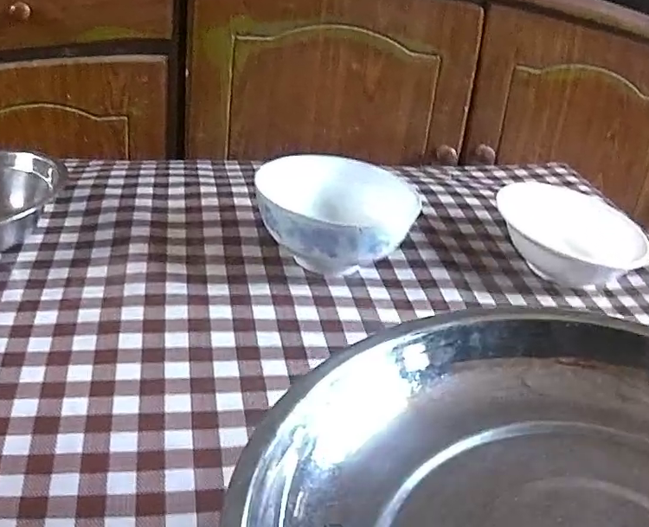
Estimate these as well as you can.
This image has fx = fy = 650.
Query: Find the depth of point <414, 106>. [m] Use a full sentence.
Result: The camera sees point <414, 106> at a depth of 0.843 m.
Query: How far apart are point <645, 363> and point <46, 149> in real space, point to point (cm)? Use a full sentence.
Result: Point <645, 363> and point <46, 149> sit about 78.9 cm from each other.
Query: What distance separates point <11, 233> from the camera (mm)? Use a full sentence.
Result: The camera is separated from point <11, 233> by 475 mm.
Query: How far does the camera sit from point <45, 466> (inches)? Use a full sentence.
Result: Point <45, 466> lies at roughly 12.0 in from the camera.
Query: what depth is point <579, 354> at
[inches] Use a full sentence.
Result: The distance between the lens and point <579, 354> is 8.6 in.
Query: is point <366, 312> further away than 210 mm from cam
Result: yes
